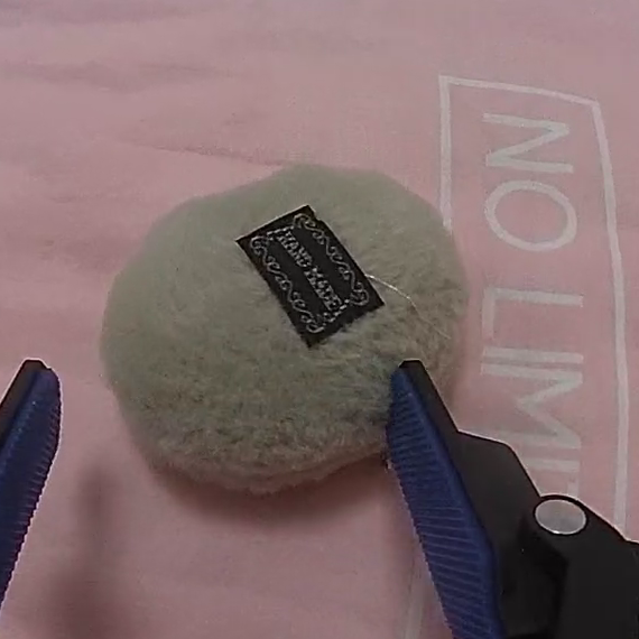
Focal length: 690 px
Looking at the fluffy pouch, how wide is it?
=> 7.1cm.
